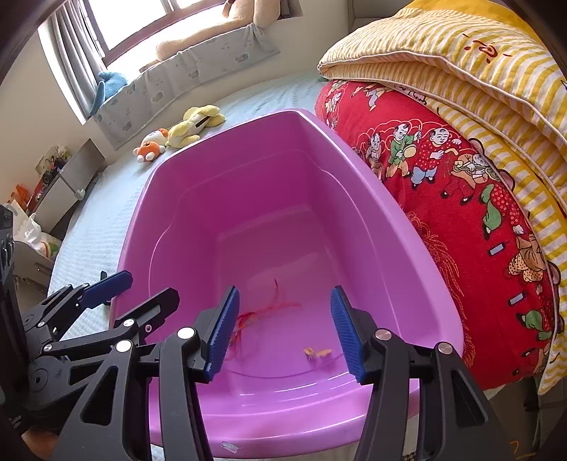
viewer distance to the surface at (178, 289): 25.6 centimetres.
viewer distance to the surface at (436, 147): 14.9 centimetres.
viewer distance to the surface at (224, 85): 98.9 centimetres.
viewer distance to the surface at (259, 406): 23.1 centimetres.
viewer distance to the surface at (304, 296): 31.2 centimetres.
